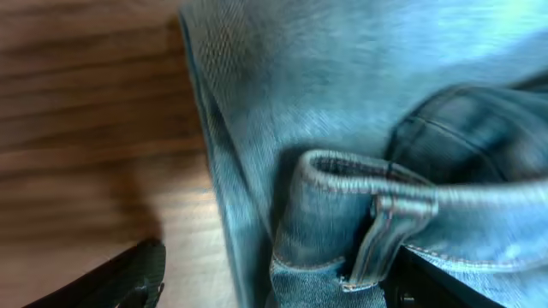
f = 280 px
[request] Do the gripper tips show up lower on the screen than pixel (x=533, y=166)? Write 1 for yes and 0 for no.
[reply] 1
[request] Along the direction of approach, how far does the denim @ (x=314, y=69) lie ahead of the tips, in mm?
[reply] roughly 17 mm
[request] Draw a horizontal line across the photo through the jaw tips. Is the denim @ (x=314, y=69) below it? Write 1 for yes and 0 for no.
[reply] 0
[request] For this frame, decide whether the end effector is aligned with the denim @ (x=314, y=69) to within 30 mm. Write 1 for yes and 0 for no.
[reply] 0
